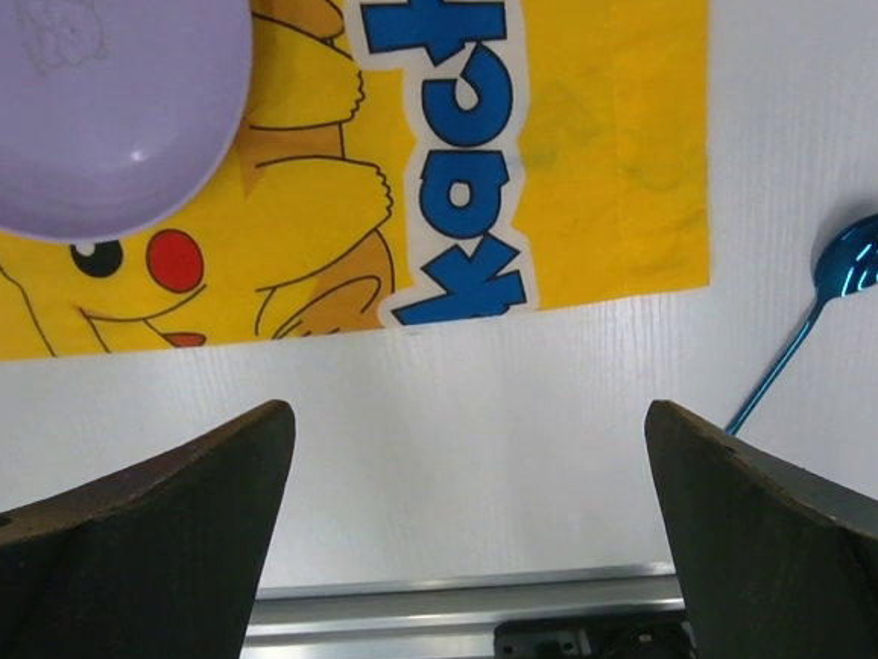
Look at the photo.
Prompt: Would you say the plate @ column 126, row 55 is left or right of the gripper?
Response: Pretty sure it's left.

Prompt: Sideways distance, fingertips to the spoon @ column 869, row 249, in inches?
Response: Looks like 7.8in to the right.

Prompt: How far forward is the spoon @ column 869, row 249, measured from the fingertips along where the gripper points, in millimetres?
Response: Something like 140mm.

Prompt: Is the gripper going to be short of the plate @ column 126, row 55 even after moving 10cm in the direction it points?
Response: yes

